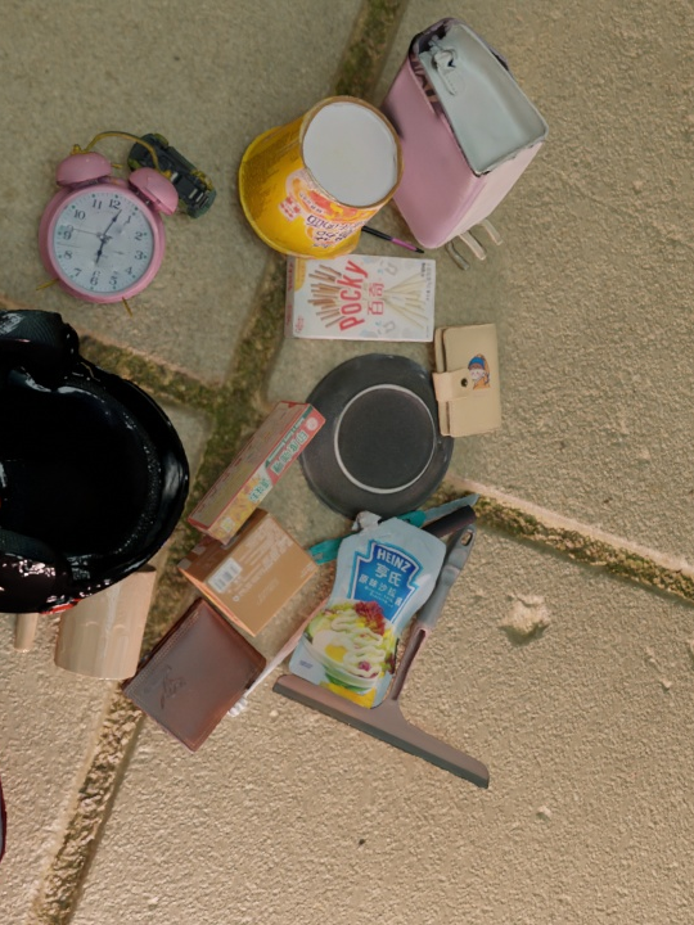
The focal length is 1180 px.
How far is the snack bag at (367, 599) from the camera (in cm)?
120.0
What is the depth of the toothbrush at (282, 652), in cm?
121.1
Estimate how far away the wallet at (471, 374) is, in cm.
123.7
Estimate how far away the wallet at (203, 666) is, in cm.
117.4
